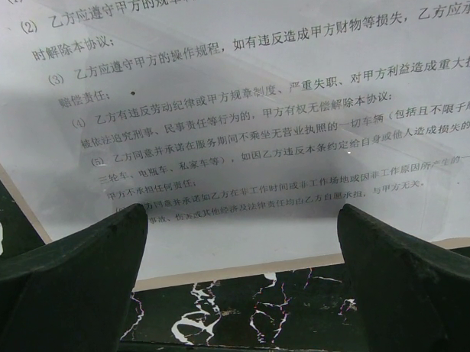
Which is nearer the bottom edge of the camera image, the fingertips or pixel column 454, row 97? The fingertips.
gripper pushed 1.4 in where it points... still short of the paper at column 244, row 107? Nope.
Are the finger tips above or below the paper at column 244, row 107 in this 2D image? Below.
